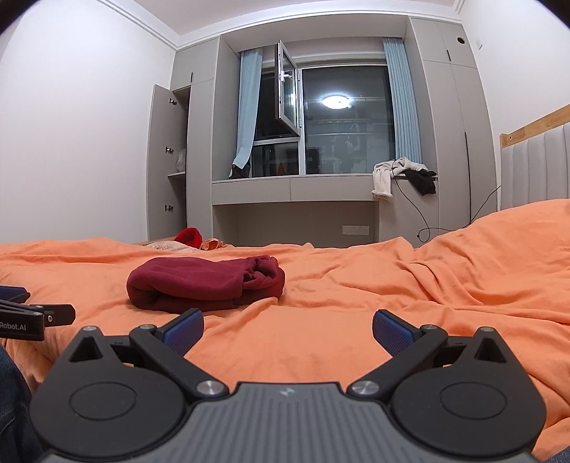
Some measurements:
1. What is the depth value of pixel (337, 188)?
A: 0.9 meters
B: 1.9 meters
B
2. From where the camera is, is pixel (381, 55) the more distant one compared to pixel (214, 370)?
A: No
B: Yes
B
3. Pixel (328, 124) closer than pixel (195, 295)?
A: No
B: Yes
A
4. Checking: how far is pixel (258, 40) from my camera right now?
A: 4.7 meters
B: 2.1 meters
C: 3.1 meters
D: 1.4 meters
B
